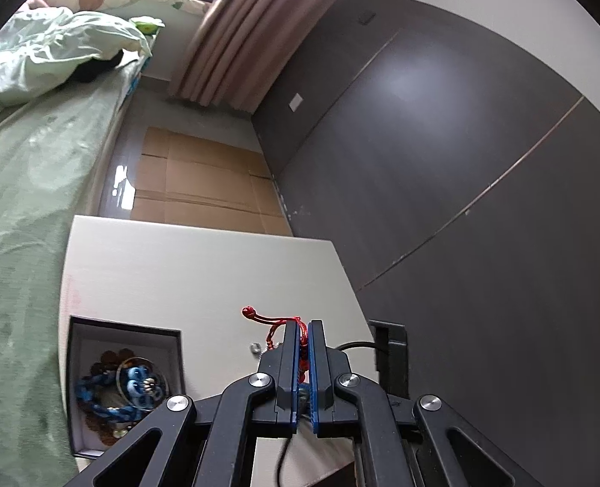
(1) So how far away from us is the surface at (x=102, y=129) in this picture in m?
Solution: 0.377
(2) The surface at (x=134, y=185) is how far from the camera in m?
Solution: 0.827
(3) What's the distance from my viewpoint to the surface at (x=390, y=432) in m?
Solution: 0.048
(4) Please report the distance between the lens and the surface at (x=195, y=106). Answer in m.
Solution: 1.388
